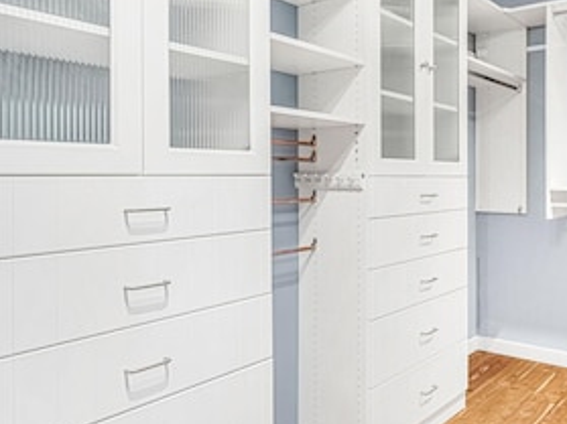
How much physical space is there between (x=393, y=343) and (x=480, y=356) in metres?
1.64

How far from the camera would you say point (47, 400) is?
1436 millimetres

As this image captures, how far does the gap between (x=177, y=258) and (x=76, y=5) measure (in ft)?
2.26

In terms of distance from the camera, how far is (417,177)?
2.51 m

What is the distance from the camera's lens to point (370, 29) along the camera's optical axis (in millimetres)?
2242

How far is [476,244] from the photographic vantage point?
3.83m

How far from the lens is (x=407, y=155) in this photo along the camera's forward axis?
8.17ft

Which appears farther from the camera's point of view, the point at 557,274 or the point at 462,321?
the point at 557,274

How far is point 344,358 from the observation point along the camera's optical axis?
94.4 inches

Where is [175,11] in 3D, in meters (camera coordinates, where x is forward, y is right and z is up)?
(1.64, -0.28, 0.57)

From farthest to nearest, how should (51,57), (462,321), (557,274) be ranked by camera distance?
(557,274)
(462,321)
(51,57)

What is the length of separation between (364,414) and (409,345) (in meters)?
0.38

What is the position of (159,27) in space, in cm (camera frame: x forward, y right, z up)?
(158, -31, 50)

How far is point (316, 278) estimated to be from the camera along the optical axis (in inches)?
98.2

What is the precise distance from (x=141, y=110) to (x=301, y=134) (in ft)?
3.57

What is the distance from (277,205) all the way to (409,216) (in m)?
0.59

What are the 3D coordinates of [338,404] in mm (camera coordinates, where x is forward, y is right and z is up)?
(2438, 257, -828)

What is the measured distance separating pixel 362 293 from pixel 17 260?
4.31 ft

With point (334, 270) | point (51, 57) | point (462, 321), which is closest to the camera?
point (51, 57)

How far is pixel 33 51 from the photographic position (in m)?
1.44

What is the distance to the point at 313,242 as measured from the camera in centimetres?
248

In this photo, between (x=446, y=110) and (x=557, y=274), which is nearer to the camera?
(x=446, y=110)

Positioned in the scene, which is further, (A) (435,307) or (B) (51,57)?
(A) (435,307)
